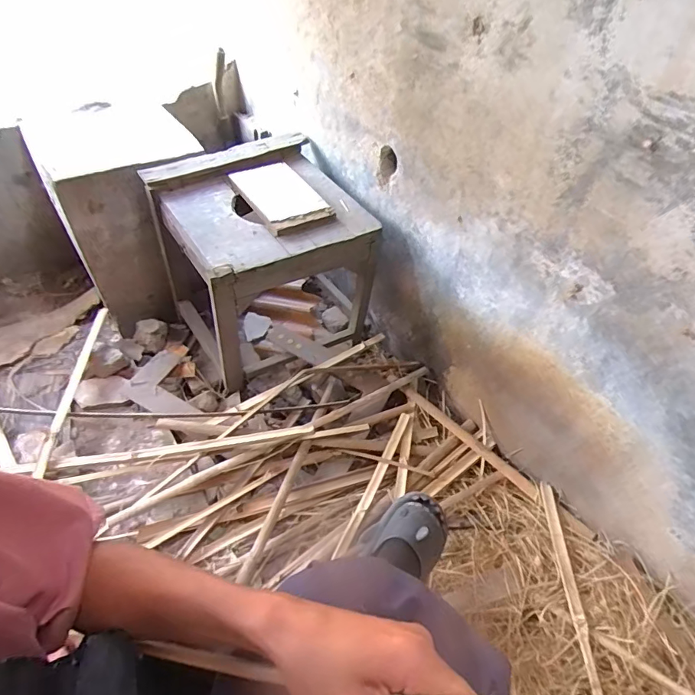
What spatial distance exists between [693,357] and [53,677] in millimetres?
824

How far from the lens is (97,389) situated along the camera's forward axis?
1.155 meters

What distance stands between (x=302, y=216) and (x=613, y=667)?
105.0cm

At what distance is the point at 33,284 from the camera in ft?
4.602

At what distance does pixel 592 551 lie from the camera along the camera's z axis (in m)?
0.929

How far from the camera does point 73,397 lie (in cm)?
112.1

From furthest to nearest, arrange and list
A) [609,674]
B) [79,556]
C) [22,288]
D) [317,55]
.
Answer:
[22,288] > [317,55] > [609,674] > [79,556]

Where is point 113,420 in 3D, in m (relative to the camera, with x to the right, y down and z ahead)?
(-0.570, 0.178, 1.106)

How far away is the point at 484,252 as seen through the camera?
907 mm

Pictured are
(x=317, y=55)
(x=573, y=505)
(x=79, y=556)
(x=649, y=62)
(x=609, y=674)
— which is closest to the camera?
(x=79, y=556)

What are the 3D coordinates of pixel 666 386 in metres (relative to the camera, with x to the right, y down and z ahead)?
(0.506, 0.061, 0.720)

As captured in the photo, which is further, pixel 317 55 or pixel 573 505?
pixel 317 55

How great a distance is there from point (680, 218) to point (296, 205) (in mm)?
717

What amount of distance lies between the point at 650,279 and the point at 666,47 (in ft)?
0.972

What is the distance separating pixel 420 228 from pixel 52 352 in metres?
1.038

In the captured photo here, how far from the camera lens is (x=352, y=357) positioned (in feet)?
4.258

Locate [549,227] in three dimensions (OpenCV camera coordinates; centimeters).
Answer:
(34.1, -20.2, 76.5)

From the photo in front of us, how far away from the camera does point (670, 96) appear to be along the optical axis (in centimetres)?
55.7

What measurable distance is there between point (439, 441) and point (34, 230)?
4.404 ft

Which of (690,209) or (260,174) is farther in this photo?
(260,174)

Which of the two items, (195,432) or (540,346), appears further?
(195,432)

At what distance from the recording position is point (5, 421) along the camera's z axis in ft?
3.547

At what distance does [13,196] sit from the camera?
4.358 feet
